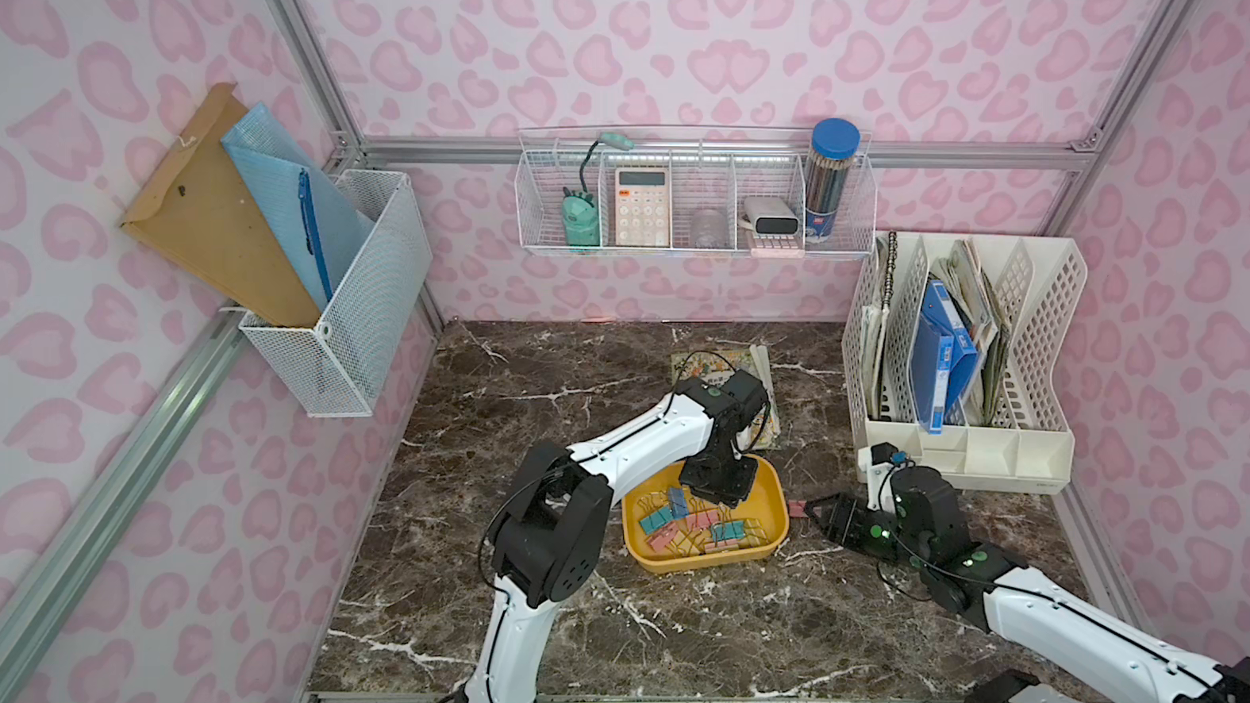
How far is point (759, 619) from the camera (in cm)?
85.2
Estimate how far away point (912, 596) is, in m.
0.873
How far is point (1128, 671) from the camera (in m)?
0.469
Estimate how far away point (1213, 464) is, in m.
0.793
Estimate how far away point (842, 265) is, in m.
1.169
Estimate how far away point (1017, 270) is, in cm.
97.6
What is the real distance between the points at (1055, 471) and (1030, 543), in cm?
15.2
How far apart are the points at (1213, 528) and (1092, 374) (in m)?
0.307
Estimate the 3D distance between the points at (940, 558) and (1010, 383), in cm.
59.7
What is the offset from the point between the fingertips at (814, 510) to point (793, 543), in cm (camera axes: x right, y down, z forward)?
-1.7, 6.9, 7.6
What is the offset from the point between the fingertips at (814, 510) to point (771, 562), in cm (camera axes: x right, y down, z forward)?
-5.4, 9.2, 5.6
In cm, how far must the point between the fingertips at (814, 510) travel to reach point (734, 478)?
12.9
